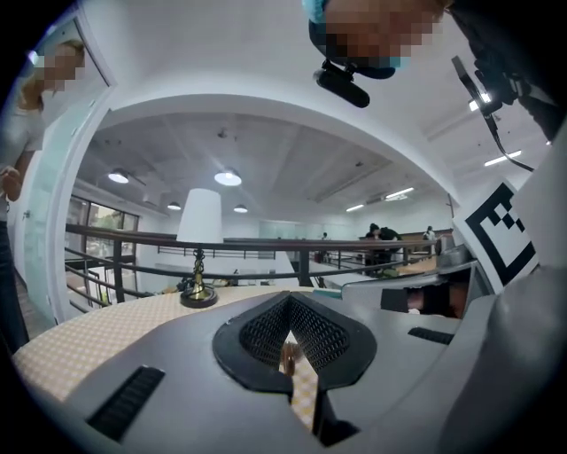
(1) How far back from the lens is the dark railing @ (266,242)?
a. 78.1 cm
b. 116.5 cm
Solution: a. 78.1 cm
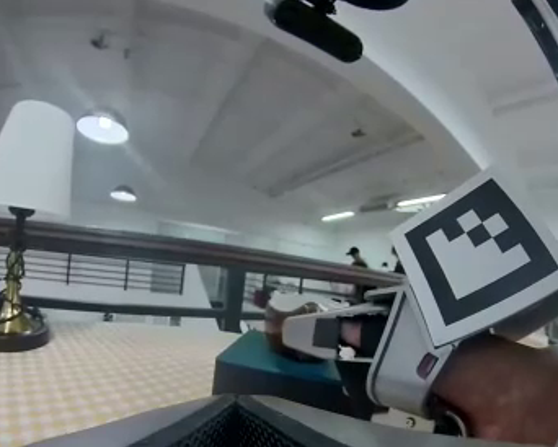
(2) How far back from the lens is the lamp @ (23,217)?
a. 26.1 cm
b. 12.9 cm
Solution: a. 26.1 cm
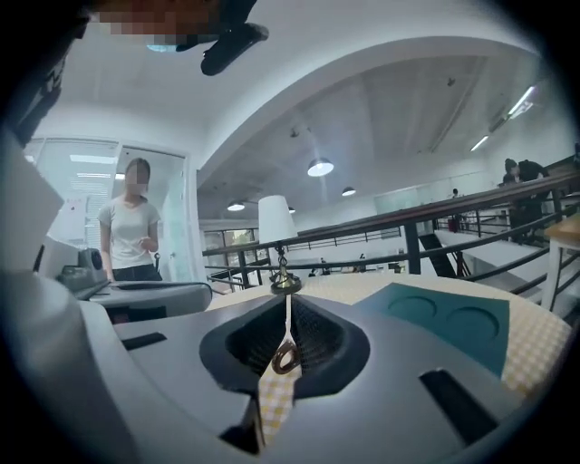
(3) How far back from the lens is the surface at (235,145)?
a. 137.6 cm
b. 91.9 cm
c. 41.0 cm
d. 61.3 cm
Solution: a. 137.6 cm
